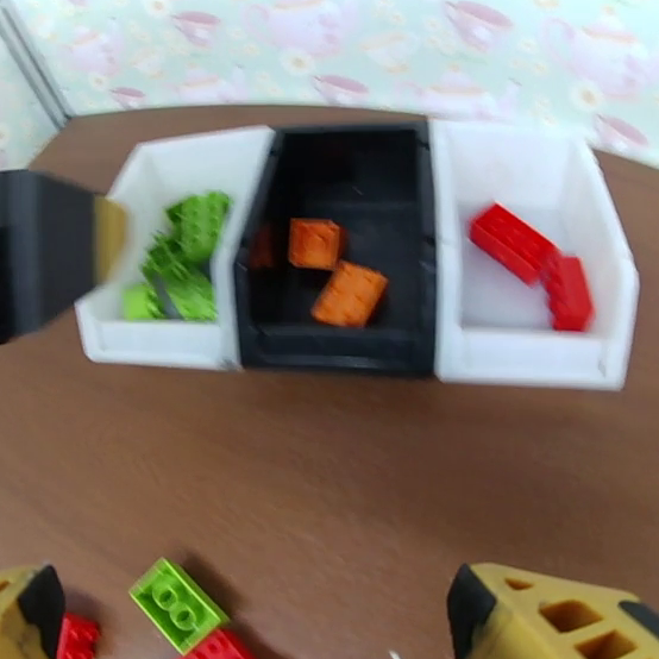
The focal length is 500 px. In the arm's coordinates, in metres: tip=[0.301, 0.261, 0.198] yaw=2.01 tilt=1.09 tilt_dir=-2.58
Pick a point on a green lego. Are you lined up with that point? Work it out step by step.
Green lego: pixel (176, 603)
Going straight down, the gripper lands at: (351, 625)
Gap right in the image ≈ -0.095 m
Gap up in the image ≈ 0.014 m
Image right, in the arm's axes = (cos(yaw), sin(yaw)) = (cos(2.01), sin(2.01)) = (-0.425, 0.905)
Image up, in the arm's axes = (-sin(yaw), cos(yaw)) = (-0.905, -0.425)
Move = gap right × image right + gap up × image up = -0.095 × (-0.425, 0.905) + 0.014 × (-0.905, -0.425) = (0.028, -0.092) m
New position = tip + move = (0.301, 0.261) + (0.028, -0.092) = (0.329, 0.169) m
Distance to move = √(0.028² + (-0.092)²) = 0.096 m
Lined up (within 0.02 m)? 0.096 ≥ 0.02, so no
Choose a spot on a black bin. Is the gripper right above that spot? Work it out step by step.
Black bin: pixel (333, 347)
Going straight down, the gripper lands at: (351, 625)
Gap right in the image ≈ 0.003 m
Gap up in the image ≈ 0.155 m
Image right, in the arm's axes = (cos(yaw), sin(yaw)) = (cos(2.01), sin(2.01)) = (-0.425, 0.905)
Image up, in the arm's axes = (-sin(yaw), cos(yaw)) = (-0.905, -0.425)
Move = gap right × image right + gap up × image up = 0.003 × (-0.425, 0.905) + 0.155 × (-0.905, -0.425) = (-0.142, -0.063) m
New position = tip + move = (0.301, 0.261) + (-0.142, -0.063) = (0.159, 0.198) m
Distance to move = √((-0.142)² + (-0.063)²) = 0.155 m
Lined up (within 0.02 m)? 0.155 ≥ 0.02, so no
